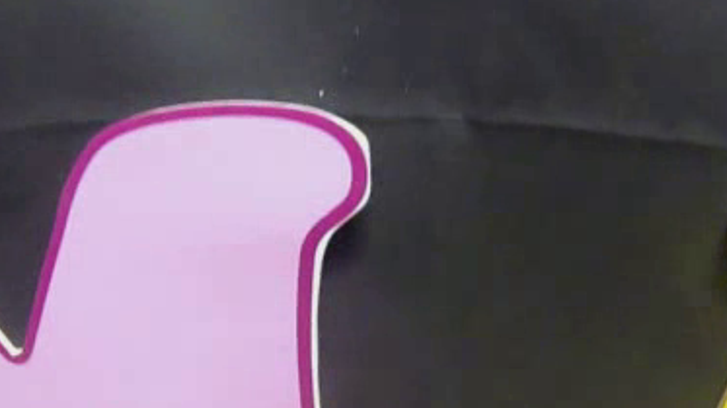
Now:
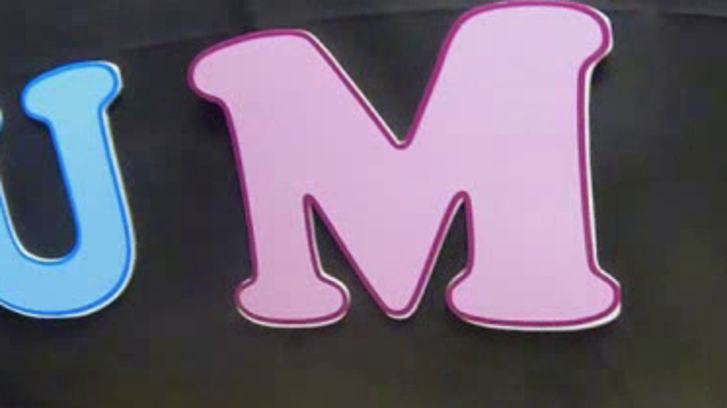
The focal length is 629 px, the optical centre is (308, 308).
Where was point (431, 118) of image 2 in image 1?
[54, 318]
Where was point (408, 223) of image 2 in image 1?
out of view
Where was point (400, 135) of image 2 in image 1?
[14, 342]
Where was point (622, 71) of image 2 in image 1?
[391, 240]
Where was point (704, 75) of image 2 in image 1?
[545, 243]
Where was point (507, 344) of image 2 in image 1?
out of view
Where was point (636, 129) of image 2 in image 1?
[405, 339]
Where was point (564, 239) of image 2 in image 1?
out of view
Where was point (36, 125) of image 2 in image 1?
out of view
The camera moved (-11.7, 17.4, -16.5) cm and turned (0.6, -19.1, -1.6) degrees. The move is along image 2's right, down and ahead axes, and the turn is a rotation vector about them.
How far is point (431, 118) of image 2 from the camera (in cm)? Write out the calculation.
Match in image 1: (54, 318)
Lens distortion: too large to triangulate
Depth by eye ≈ 46.4 cm
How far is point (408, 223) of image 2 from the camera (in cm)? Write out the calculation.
Match in image 1: out of view, so can't triangulate
Depth by eye ≈ 50.9 cm
